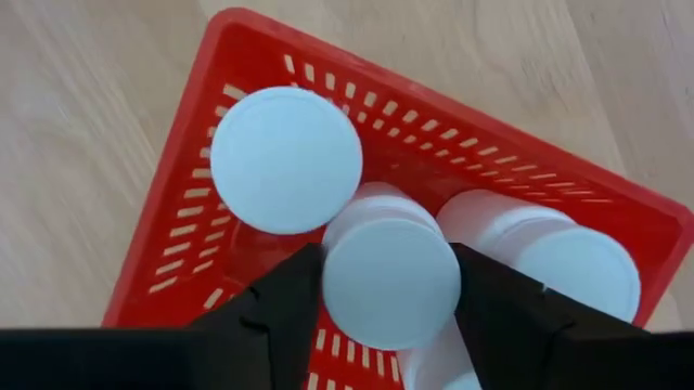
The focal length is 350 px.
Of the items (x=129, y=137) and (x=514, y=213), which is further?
(x=129, y=137)

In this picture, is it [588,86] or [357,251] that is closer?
[357,251]

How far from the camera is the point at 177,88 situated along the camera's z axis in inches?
5.80

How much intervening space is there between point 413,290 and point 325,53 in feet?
0.21

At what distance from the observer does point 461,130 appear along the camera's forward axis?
0.10 meters

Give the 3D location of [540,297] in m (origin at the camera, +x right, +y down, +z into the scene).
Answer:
(0.038, 0.020, 0.069)

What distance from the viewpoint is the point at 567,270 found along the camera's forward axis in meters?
0.08

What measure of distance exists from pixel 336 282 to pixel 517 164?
6.9 centimetres

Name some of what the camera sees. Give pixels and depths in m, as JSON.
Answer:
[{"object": "bottle", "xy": [390, 284], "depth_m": 0.083}, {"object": "basket", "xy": [207, 218], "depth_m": 0.126}]

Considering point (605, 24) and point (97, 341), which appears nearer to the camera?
point (97, 341)

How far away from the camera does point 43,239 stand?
156mm

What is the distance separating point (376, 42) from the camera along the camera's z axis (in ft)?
0.48

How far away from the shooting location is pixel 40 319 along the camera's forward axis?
0.529 ft

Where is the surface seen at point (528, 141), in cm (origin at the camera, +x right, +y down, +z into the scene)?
(5.1, -1.6, 9.8)

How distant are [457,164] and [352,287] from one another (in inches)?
2.95

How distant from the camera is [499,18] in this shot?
0.477ft

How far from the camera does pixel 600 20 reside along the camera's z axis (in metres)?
0.15
